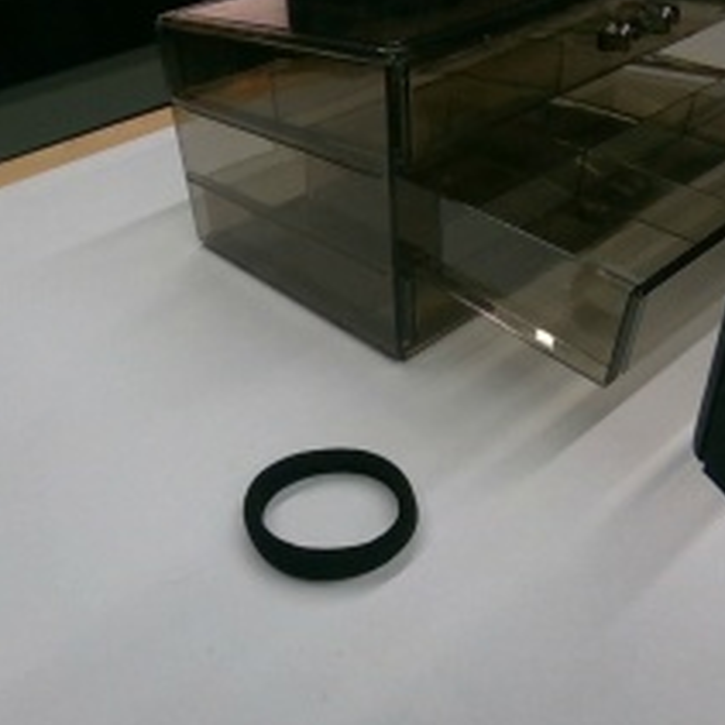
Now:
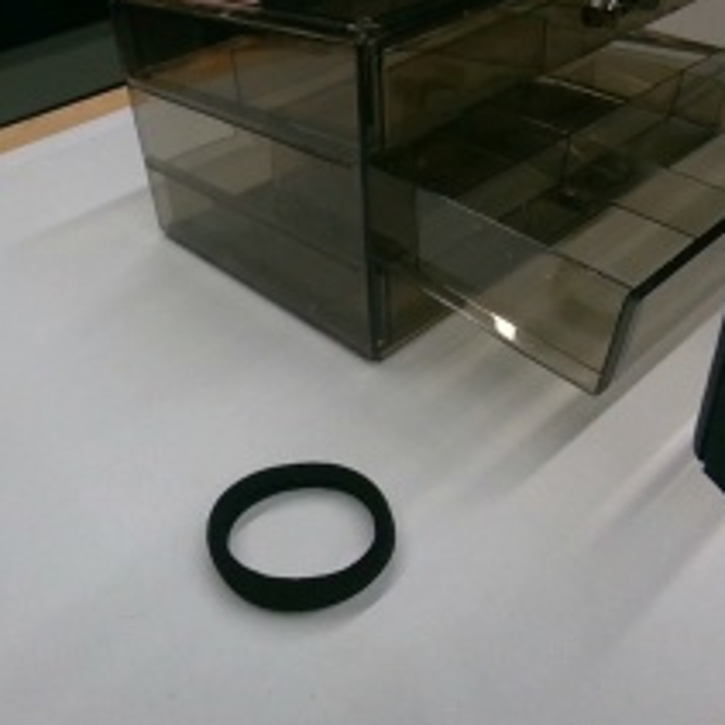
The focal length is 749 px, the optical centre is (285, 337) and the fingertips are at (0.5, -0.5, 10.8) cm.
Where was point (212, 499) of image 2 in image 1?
[247, 481]
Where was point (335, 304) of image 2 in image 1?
[364, 308]
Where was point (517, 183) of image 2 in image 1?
[535, 196]
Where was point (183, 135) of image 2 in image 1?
[224, 151]
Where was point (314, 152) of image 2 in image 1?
[345, 164]
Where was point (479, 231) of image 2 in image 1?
[501, 238]
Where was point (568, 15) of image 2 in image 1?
[584, 40]
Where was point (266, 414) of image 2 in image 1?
[296, 407]
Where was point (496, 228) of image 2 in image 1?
[518, 235]
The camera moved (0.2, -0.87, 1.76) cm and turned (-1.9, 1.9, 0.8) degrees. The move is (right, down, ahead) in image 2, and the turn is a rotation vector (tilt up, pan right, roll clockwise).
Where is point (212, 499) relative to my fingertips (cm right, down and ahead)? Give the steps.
Match in image 1: (247, 481)
Lens distortion: small
With the camera's turn undone = (247, 481) rotated by (1.9, -1.9, -0.8) degrees = (224, 456)
Parallax in y = 456 - 499 = -43 px
Pixels from centre = 456 - 337 = 119 px
Depth = (focal length * move down - pixels from centre * move ahead) / parallax = (749 * (-0.87) - 119 * 1.76) / (-43) = (-651.63 - 209.44) / (-43) = -861.07 / (-43) = 20.0 cm
Right of the camera = (x - centre x) * depth / focal length = (212 - 285) * 20.0 / 749 = -1.9 cm
Down from the camera = (y - centre y) * depth / focal length = (499 - 337) * 20.0 / 749 = 4.3 cm
Offset = (right, down, depth) - fingertips = (-1.9, 4.3, 20.0) - (0.5, -0.5, 10.8) = (-2.4, 4.8, 9.2) cm
Between the fingers? no
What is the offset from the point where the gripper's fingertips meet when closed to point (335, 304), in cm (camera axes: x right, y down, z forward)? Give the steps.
Match in image 1: (364, 308)
Lens distortion: small
With the camera's turn undone = (364, 308) rotated by (1.9, -1.9, -0.8) degrees = (339, 282)
Parallax in y = 282 - 304 = -22 px
Pixels from centre = 282 - 337 = -55 px
Depth = (focal length * move down - pixels from centre * move ahead) / parallax = (749 * (-0.87) - (-55) * 1.76) / (-22) = (-651.63 - (-96.8)) / (-22) = -554.83 / (-22) = 25.2 cm
Right of the camera = (x - centre x) * depth / focal length = (335 - 285) * 25.2 / 749 = 1.7 cm
Down from the camera = (y - centre y) * depth / focal length = (304 - 337) * 25.2 / 749 = -1.1 cm
Offset = (right, down, depth) - fingertips = (1.7, -1.1, 25.2) - (0.5, -0.5, 10.8) = (1.2, -0.6, 14.4) cm
Between the fingers? no
